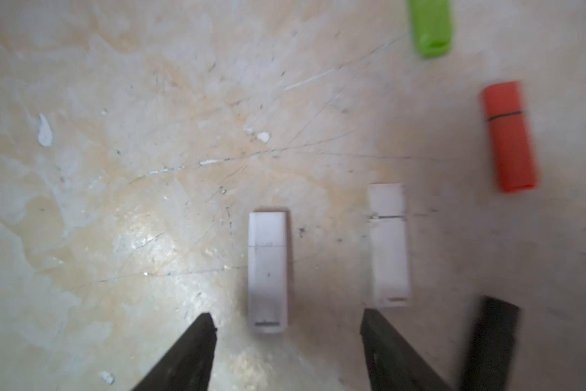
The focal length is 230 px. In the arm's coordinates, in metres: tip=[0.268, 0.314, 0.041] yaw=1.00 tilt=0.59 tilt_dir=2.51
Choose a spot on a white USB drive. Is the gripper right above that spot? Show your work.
White USB drive: at (268, 272)
Going straight down, the gripper lands at: (285, 309)
Error right in the picture ≈ -0.009 m
Error up in the picture ≈ 0.018 m
Picture right, in the arm's axes = (cos(yaw), sin(yaw)) = (cos(1.00), sin(1.00)) = (0.540, 0.841)
Picture up, in the arm's axes = (-sin(yaw), cos(yaw)) = (-0.841, 0.540)
Move = error right × picture right + error up × picture up = -0.009 × (0.540, 0.841) + 0.018 × (-0.841, 0.540) = (-0.020, 0.002) m
Goal = tip + move = (0.268, 0.314) + (-0.020, 0.002) = (0.248, 0.316) m
Length of the move = √((-0.020)² + 0.002²) = 0.02010 m
Lined up (within 0.02 m)? 0.02010 ≥ 0.02, so no
